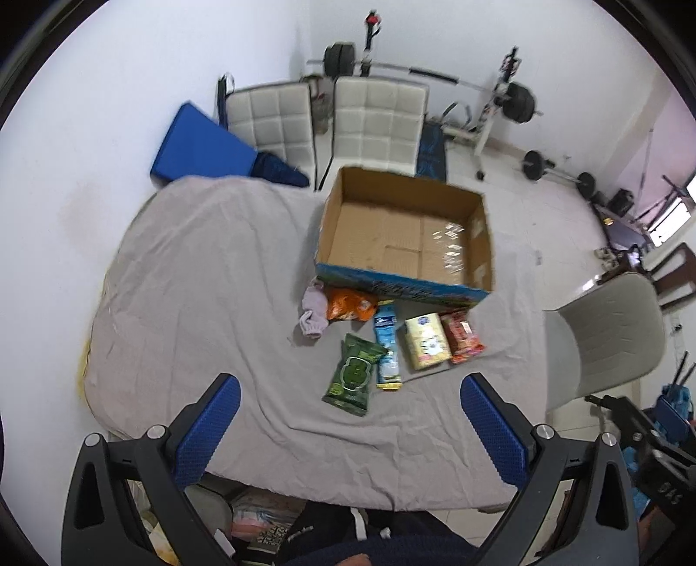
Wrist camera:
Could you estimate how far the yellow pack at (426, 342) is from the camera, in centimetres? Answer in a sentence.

Relative to the camera, the yellow pack at (426, 342) sits at a depth of 44.1 centimetres.

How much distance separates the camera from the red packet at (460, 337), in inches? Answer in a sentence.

Along the camera's viewing axis, the red packet at (460, 337) is 17.9 inches out.

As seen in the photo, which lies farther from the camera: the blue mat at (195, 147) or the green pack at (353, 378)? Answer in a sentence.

Out of the blue mat at (195, 147) and the green pack at (353, 378), the one further from the camera is the blue mat.

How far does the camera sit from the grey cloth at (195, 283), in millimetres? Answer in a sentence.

The grey cloth at (195, 283) appears at a camera distance of 488 millimetres.

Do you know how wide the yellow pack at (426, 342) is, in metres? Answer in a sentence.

For the yellow pack at (426, 342), the width is 0.072 metres.

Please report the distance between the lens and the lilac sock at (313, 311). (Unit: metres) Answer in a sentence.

The distance from the camera to the lilac sock at (313, 311) is 0.454 metres.

